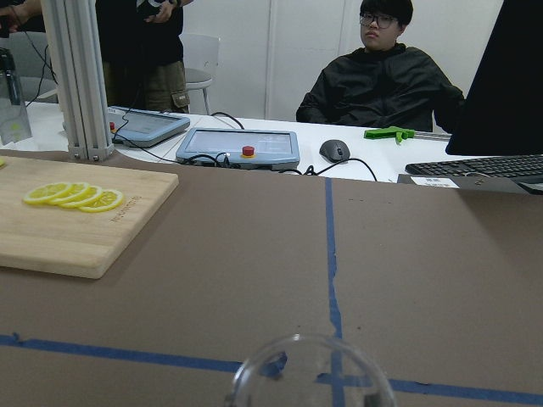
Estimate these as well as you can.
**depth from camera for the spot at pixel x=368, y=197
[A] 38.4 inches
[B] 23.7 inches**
B

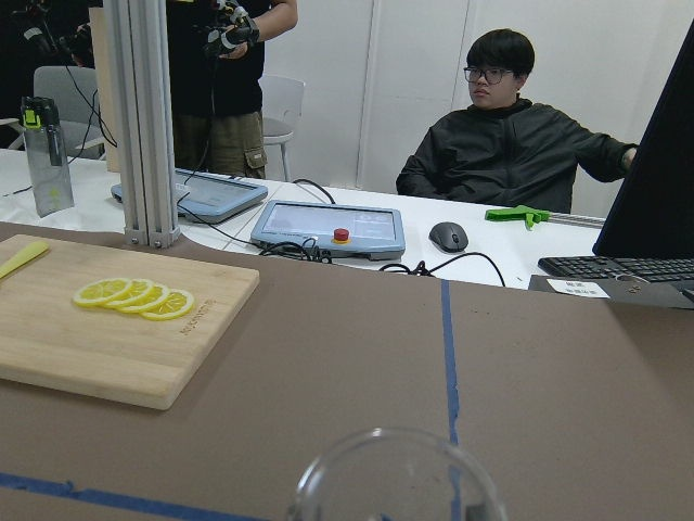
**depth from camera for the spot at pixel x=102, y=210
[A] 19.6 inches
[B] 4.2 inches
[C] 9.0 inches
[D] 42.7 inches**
D

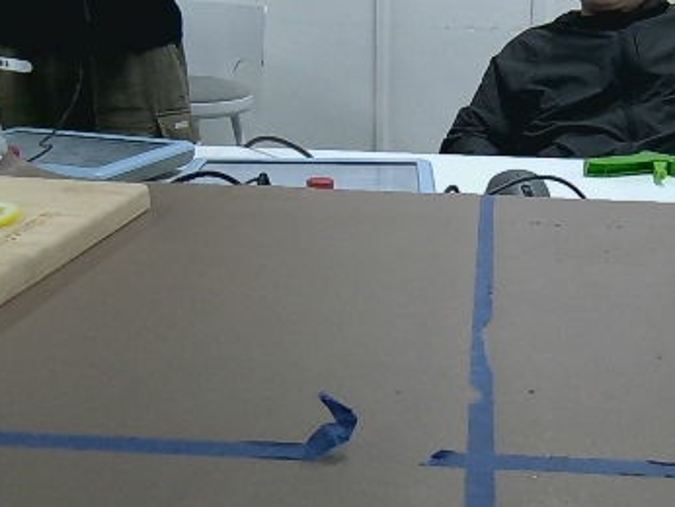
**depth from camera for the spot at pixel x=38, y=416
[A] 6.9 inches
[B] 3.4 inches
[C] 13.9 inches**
C

